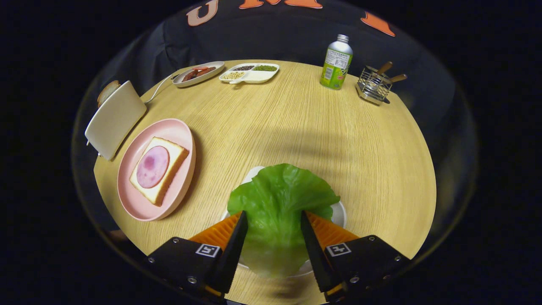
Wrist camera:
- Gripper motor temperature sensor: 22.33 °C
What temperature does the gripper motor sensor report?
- 22.33 °C
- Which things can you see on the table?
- There is a pink plate with bread and a pink round slice, lettuce over a white dish, a bottle, a wire rack or basket with wooden-looking handles, a white appliance-like object, and a couple of dishes of food.
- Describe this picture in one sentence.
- A two-fingered gripper holds a leafy green piece of lettuce over a round wooden table set with food items, including a slice of bread with a pink round slice on a pink plate.
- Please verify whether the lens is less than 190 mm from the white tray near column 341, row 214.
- Yes.
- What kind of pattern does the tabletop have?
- It has a light wood grain pattern.
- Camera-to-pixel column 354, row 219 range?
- 152 mm.
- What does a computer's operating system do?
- It manages the computer's hardware and lets other programs run on it.
